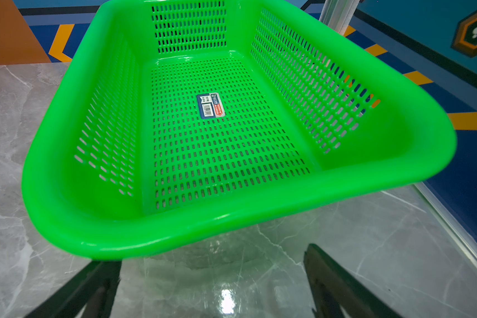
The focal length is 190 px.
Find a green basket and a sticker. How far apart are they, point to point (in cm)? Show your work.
Green basket: at (143, 178), depth ≈ 20.3 cm
Sticker: at (208, 100), depth ≈ 28.5 cm
Gap in the image plane ≈ 11.9 cm
Depth gap = 28.5 - 20.3 = 8.2 cm
Distance = √(gap in the image plane² + depth gap²) = √(11.9² + 8.2²) = 14.5 cm
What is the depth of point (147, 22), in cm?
32.6
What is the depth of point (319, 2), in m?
0.380
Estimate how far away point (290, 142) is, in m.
0.235
